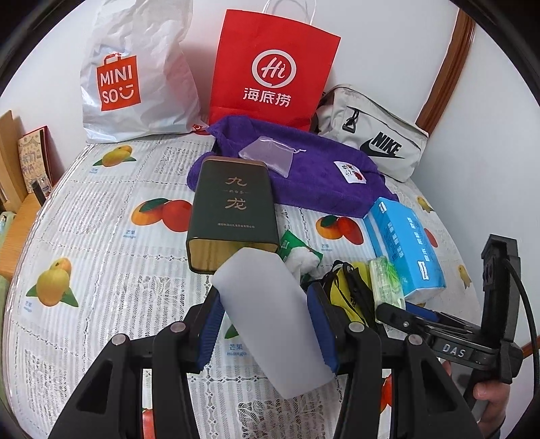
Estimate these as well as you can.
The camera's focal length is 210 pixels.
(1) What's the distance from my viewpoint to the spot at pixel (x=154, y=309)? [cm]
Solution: Roughly 16.6 centimeters from the viewpoint.
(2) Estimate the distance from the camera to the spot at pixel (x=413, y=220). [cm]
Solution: It's about 26.5 centimeters away.
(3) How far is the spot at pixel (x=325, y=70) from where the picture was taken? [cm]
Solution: Approximately 30.9 centimeters.
